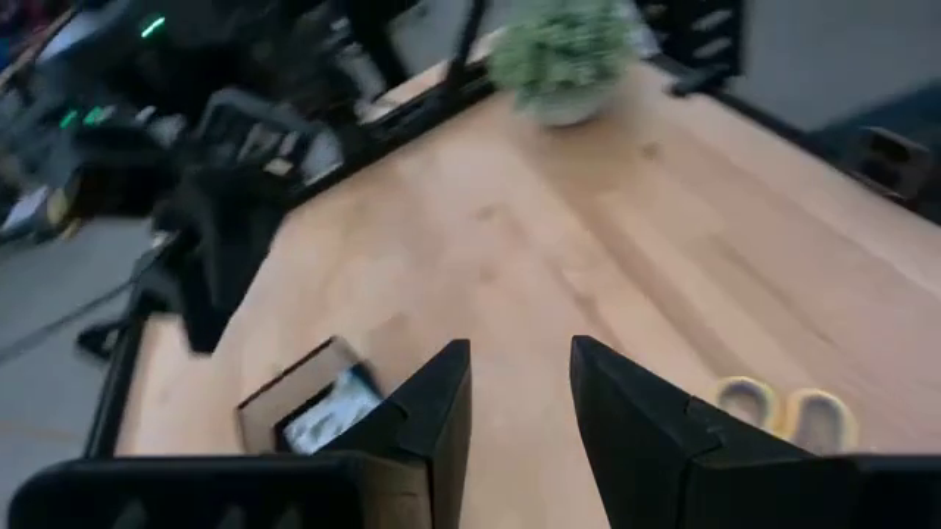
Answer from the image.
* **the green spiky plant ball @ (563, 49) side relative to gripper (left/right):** Right.
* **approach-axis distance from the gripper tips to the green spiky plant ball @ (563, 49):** 15.6 in.
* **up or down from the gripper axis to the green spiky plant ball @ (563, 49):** Up.
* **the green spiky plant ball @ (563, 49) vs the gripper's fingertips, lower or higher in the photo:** Higher.
